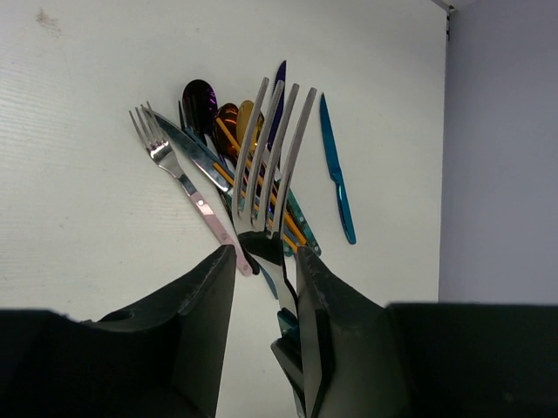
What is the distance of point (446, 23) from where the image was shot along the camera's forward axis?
64.2cm

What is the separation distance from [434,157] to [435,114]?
7.8 centimetres

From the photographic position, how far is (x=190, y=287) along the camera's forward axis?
0.312 ft

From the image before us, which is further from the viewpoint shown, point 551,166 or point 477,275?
point 477,275

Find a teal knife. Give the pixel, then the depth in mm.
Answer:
[336, 172], 471 mm

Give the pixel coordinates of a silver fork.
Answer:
(274,158)

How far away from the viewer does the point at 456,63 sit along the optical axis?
0.660 meters

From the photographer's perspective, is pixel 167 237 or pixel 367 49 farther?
pixel 367 49

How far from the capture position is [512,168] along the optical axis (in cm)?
57.1

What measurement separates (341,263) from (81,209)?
0.329 m

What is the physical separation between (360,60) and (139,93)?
0.331m

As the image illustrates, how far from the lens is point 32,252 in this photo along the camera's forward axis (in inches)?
11.19

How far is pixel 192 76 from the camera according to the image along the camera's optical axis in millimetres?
362

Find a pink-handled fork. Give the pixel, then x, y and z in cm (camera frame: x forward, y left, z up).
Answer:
(201, 208), at (36.3, 7.8, 0.6)

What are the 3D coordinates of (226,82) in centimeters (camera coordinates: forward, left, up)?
(38.3, 5.5, 14.9)

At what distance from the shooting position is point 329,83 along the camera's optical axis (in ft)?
1.539

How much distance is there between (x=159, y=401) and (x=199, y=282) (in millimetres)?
38

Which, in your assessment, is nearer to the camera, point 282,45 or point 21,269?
point 21,269

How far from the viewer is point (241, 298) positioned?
39.3cm

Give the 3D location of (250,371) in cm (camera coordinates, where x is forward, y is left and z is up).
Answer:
(40.0, 2.9, -18.5)
